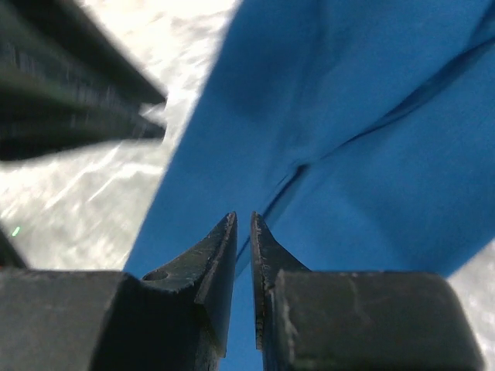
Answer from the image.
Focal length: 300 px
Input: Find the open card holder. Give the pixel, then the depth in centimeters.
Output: not in this picture
